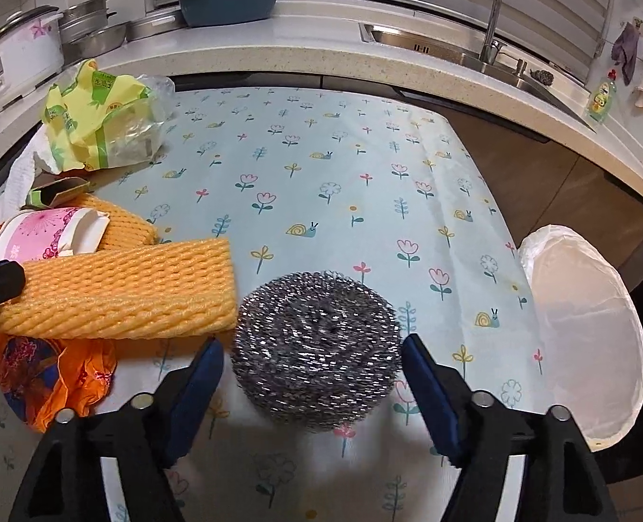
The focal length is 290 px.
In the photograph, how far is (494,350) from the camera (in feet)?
0.501

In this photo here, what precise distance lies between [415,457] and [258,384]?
86 millimetres

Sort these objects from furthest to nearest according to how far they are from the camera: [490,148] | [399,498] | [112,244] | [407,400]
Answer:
[490,148], [112,244], [407,400], [399,498]

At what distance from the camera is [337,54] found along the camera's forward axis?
1.095ft

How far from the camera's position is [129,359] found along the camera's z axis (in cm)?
13.2

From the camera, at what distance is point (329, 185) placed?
0.233m

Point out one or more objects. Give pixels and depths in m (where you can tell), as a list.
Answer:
- floral tablecloth (335, 184): 0.235 m
- steel wool scourer (311, 313): 0.122 m
- white bag (588, 327)

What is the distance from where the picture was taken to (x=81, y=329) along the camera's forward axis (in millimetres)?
97

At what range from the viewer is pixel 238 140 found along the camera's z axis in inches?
10.76

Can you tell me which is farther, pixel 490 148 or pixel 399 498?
pixel 490 148

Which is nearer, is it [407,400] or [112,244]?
[407,400]

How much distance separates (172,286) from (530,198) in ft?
2.101

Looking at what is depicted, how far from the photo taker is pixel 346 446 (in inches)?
4.67

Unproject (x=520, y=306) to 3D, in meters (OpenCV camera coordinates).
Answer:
(0.142, 0.031, 0.174)

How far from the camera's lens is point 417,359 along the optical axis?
3.91 inches

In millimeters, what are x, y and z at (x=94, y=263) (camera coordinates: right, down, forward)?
(-118, 1, 121)

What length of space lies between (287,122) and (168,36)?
53.0 centimetres

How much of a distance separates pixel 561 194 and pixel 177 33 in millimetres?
953
